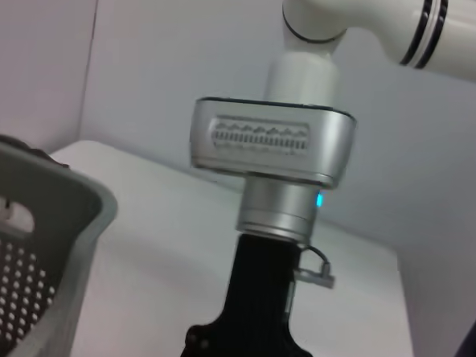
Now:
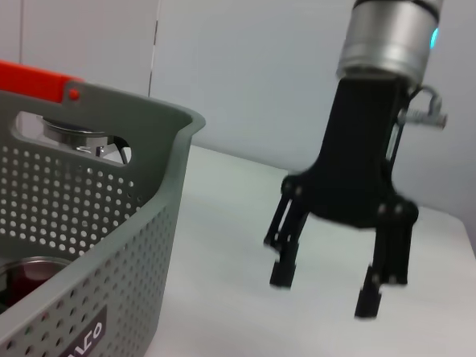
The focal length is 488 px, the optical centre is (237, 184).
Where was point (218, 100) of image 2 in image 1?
[161, 110]
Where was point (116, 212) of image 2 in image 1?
[16, 284]
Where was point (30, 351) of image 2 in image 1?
out of view
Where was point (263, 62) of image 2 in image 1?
[211, 77]
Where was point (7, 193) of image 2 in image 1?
out of view
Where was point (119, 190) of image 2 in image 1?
[19, 262]
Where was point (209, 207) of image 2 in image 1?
[139, 240]
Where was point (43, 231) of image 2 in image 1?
out of view
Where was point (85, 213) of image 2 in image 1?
out of view
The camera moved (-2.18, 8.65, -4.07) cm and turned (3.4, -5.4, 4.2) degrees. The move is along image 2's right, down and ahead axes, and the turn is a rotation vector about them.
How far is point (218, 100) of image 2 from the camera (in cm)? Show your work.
Match in image 1: (161, 110)
Lens distortion: small
Without the rotation = (161, 110) rotated by (-3.4, 5.4, -4.2) degrees = (204, 144)
Parallax in y = 144 - 100 = 44 px
Pixels from centre = 144 - 184 = -40 px
Depth = (focal length × move down - pixels from centre × move ahead) / parallax = (488 × 8.65 - (-40) × (-4.07)) / 44 = (4221.2 - 162.8) / 44 = 4058.4 / 44 = 92.2 cm
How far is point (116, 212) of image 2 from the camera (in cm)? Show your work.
Match in image 1: (16, 284)
Lens distortion: small
Without the rotation = (16, 284) rotated by (-3.4, 5.4, -4.2) degrees = (75, 324)
Parallax in y = 324 - 212 = 112 px
Pixels from centre = 324 - 184 = 140 px
Depth = (focal length × move down - pixels from centre × move ahead) / parallax = (488 × 8.65 - 140 × (-4.07)) / 112 = (4221.2 - (-569.8)) / 112 = 4791 / 112 = 42.8 cm
